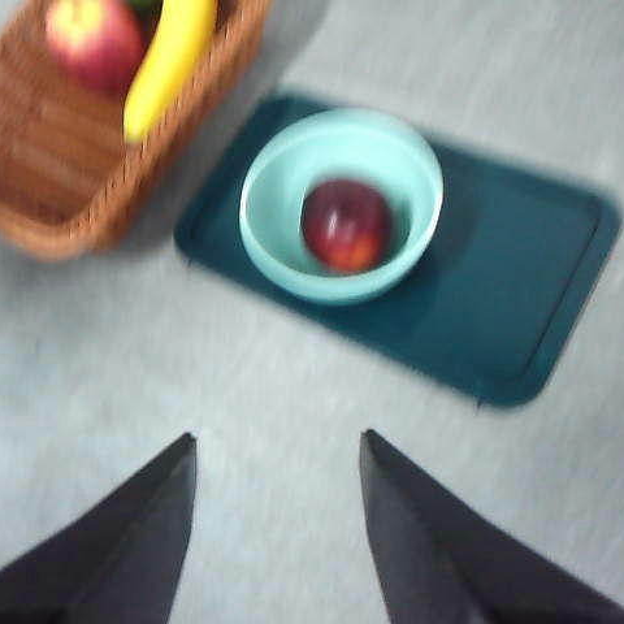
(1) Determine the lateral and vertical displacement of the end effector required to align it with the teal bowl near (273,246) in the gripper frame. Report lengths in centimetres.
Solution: The gripper should go 0.2 cm left and 2.6 cm down.
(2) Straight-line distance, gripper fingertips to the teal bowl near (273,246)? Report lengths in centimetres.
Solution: Estimated at 26.6 cm.
